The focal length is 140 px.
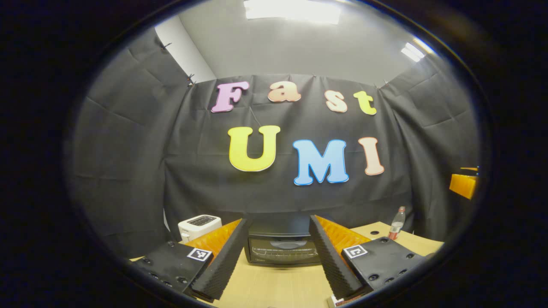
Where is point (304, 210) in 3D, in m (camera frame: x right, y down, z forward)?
(0.186, 0.383, 0.768)

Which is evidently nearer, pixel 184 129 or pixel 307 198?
pixel 307 198

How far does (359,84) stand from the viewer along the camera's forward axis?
1127 millimetres

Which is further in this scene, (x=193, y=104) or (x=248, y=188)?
(x=193, y=104)

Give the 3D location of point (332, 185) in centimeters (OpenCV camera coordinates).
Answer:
(37.5, 21.7, 80.1)

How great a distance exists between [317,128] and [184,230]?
1044 mm

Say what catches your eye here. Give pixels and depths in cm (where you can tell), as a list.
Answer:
- wooden table [274, 284]
- black electric oven [282, 245]: 37.7 cm
- red label [393, 234]
- white toaster [199, 226]: 46.6 cm

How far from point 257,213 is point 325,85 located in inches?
53.48

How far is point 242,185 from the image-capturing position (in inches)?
32.26

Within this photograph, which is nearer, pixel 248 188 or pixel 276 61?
pixel 248 188

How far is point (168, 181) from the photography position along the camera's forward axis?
0.750 metres

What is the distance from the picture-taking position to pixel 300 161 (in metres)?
0.858

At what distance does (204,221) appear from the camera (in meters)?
0.535

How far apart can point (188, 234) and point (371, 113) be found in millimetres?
1611

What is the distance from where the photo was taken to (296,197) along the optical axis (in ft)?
2.605

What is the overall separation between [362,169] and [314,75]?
113.0cm

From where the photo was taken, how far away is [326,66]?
70.38 inches

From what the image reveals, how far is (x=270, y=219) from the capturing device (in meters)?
0.579
